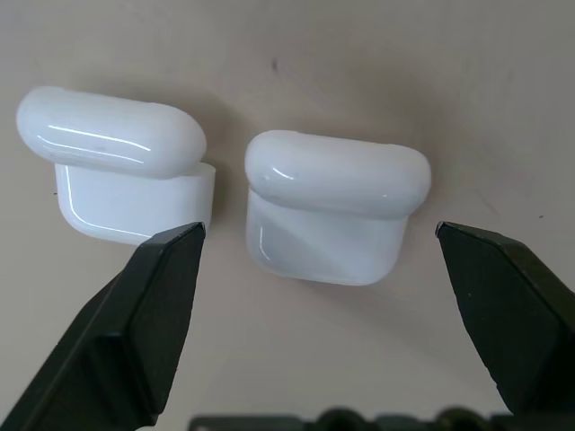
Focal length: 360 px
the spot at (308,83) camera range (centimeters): 10
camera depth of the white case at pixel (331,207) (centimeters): 9
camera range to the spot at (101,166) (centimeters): 9
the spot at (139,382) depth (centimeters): 6
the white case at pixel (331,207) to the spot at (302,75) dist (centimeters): 4
